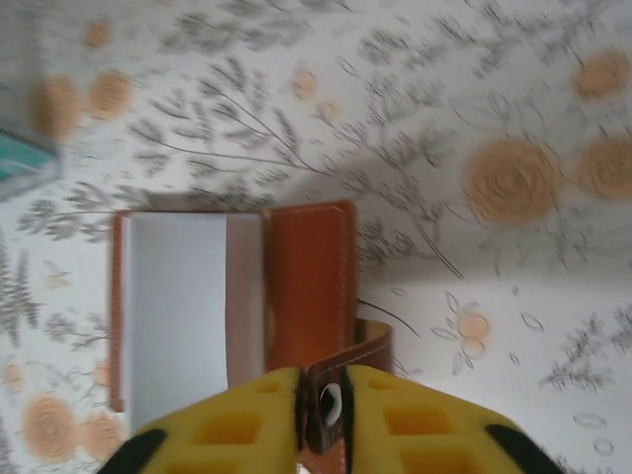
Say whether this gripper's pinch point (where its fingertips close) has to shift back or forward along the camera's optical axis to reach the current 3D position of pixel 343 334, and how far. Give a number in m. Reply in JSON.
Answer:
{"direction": "forward", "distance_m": 0.046}

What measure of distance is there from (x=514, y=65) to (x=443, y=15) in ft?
0.131

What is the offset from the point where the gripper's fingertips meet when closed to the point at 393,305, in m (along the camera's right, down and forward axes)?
(0.034, -0.003, 0.087)

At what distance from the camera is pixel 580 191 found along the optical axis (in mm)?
160

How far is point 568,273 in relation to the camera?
16.1 centimetres

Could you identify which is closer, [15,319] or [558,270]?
[558,270]

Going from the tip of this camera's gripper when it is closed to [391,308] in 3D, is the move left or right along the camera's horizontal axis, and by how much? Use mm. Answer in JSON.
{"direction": "right", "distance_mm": 33}

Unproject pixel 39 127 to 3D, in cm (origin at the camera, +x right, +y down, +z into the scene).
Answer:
(-17.3, -6.7, 23.5)

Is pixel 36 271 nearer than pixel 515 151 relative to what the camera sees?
No

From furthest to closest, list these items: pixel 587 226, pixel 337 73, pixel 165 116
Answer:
pixel 165 116, pixel 337 73, pixel 587 226

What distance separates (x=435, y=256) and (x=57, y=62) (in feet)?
0.813

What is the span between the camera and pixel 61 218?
0.231 metres

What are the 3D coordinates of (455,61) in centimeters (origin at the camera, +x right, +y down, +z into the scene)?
(6.2, -7.9, 17.4)

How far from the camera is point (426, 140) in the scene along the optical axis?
6.96 inches

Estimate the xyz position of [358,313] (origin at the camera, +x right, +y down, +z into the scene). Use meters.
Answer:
(0.019, 0.037, 0.184)

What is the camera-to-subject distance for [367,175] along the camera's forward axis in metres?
0.183

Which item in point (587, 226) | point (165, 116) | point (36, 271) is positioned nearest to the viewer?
point (587, 226)

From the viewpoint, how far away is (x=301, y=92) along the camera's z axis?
0.630 feet

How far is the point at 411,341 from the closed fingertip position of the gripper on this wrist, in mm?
95

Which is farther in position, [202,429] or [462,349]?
[462,349]

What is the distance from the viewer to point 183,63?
21.0cm

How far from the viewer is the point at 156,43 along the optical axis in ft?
0.703

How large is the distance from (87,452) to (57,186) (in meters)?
0.160

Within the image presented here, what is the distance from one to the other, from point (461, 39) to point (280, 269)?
0.131 meters

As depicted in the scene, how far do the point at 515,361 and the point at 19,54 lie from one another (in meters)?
0.329

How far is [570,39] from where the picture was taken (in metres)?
0.162

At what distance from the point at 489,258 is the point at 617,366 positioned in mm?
66
